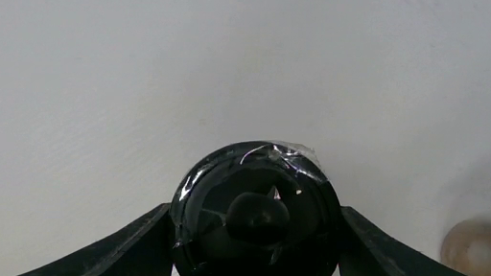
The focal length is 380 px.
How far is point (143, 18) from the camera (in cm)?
30.3
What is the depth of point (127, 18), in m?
0.303
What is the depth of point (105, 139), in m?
0.286
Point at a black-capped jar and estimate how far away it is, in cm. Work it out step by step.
Location: (254, 256)
Edges: (175, 230), (337, 230)
Span in the image = 337 - 175 = 162 px
True span: about 5.4 cm
Distance = focal length * true span / span in the image = 380 * 5.4 / 162 = 12.7 cm
